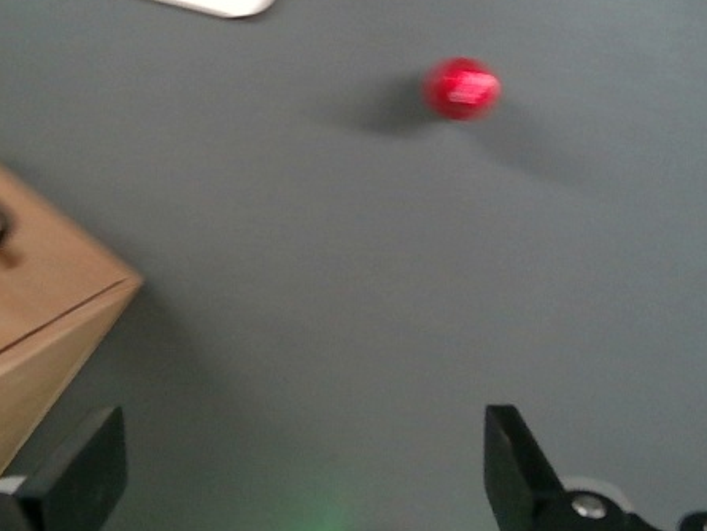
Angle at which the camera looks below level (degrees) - 75°
